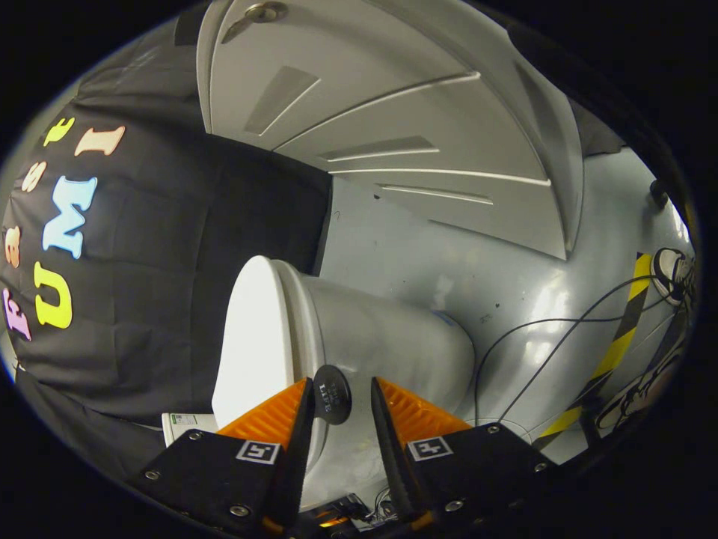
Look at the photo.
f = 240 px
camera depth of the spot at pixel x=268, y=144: 28.9 centimeters
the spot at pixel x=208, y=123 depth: 21.7 centimeters
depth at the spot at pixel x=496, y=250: 44.8 centimeters
